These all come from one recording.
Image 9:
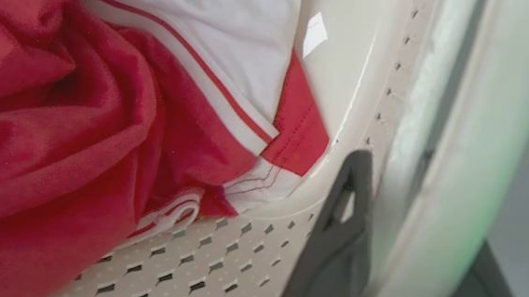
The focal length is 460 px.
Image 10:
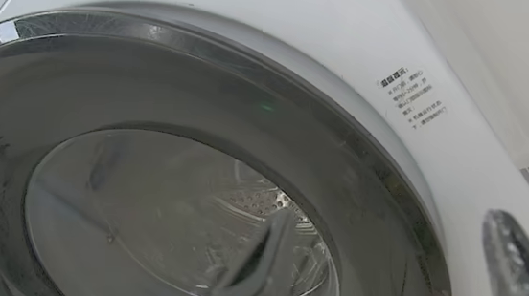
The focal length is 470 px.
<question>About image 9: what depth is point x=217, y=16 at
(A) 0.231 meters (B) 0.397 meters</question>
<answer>A</answer>
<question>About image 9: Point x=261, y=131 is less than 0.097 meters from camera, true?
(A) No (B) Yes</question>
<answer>A</answer>
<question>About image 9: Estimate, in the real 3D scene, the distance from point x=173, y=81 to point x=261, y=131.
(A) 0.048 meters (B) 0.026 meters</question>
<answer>A</answer>
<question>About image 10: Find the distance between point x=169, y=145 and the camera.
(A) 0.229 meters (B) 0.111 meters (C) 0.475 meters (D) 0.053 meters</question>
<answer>C</answer>
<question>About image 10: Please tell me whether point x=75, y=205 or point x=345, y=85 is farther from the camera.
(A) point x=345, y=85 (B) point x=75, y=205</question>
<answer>B</answer>
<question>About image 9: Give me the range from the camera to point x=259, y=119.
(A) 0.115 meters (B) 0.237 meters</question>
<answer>B</answer>
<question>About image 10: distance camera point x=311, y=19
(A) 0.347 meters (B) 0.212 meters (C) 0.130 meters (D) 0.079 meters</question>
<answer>A</answer>
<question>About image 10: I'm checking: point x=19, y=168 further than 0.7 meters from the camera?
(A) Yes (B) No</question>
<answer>B</answer>
